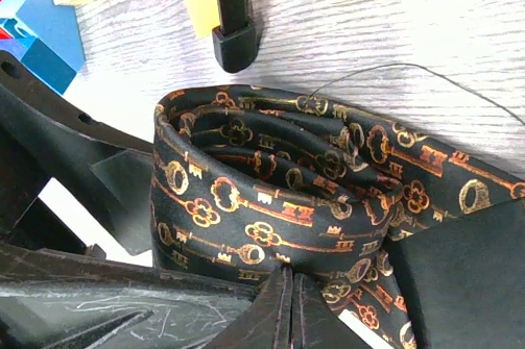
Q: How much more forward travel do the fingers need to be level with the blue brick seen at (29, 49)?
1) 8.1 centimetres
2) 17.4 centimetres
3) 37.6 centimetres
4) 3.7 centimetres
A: 2
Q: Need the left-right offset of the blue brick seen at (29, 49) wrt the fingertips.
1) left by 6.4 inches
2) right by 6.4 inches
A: 1
